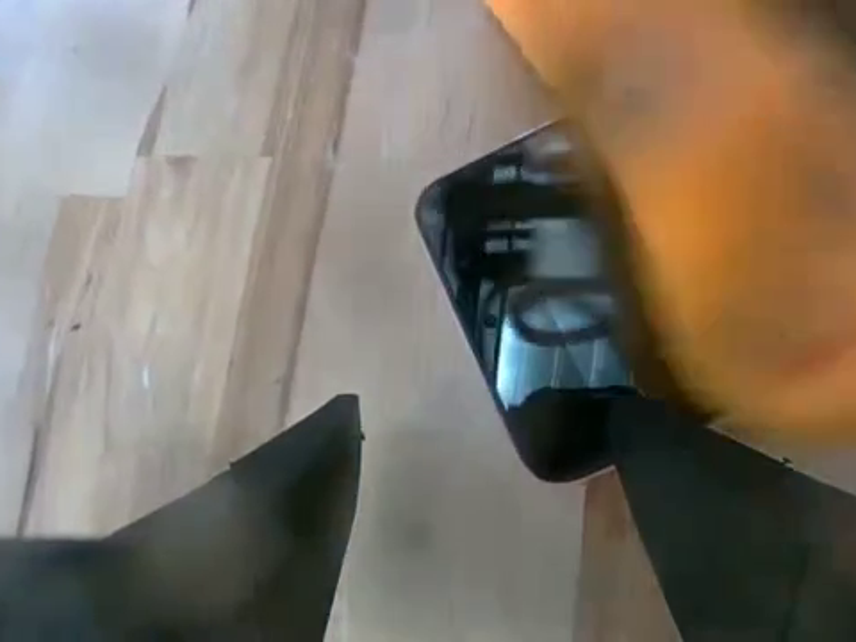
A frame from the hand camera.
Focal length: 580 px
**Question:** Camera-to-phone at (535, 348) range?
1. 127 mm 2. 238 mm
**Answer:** 1

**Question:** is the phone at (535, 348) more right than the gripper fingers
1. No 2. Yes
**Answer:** 2

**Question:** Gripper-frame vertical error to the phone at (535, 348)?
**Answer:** 7 mm up

